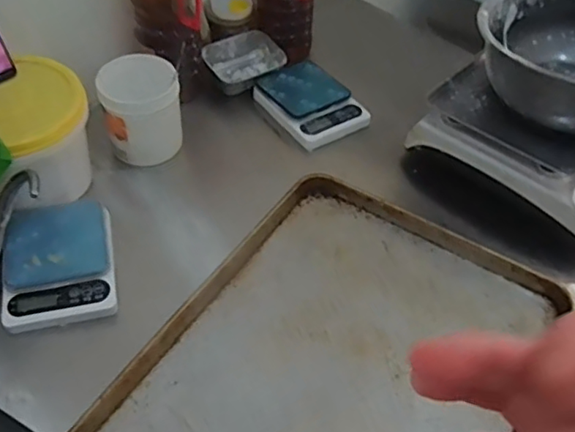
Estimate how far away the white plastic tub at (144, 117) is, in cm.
86.1
